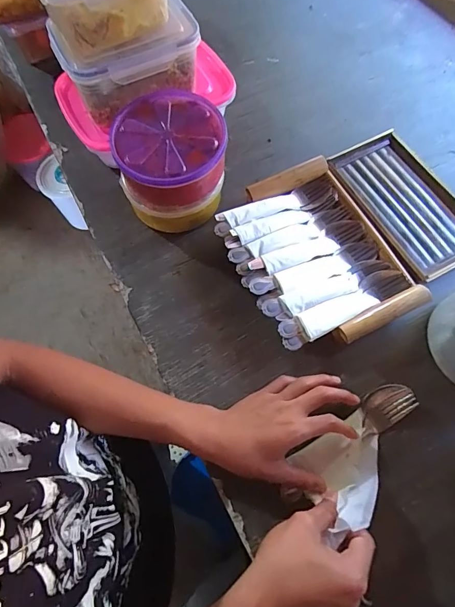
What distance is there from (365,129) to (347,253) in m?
0.24

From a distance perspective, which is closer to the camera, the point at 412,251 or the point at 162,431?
the point at 162,431

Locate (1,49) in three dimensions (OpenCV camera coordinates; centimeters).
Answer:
(-77.6, -87.3, 124.0)

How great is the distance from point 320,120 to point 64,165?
1.373ft

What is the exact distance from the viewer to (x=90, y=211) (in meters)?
0.56

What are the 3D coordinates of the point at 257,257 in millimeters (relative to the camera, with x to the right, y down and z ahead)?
(37, -60, 493)

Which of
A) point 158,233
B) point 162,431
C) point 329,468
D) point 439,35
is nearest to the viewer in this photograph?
point 162,431

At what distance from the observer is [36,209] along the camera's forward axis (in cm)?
173.1

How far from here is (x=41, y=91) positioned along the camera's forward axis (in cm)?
65.2

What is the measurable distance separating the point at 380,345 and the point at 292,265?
5.79 inches

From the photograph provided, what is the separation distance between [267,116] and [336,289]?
13.16 inches

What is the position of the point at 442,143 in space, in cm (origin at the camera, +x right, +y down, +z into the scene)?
(34.0, -25.4, 61.4)

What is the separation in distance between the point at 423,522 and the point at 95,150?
1.980ft

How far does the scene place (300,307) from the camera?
1.545 feet

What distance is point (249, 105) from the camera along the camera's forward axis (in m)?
0.64

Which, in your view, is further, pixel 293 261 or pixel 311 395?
pixel 293 261

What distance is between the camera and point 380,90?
0.65 metres

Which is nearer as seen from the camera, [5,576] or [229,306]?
[5,576]

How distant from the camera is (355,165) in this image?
0.58 metres

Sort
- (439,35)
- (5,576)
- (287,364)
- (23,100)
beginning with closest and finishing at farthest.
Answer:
(5,576) → (287,364) → (439,35) → (23,100)

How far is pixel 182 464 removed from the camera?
3.801ft

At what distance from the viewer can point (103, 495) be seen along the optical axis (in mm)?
364

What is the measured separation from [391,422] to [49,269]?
4.929 feet
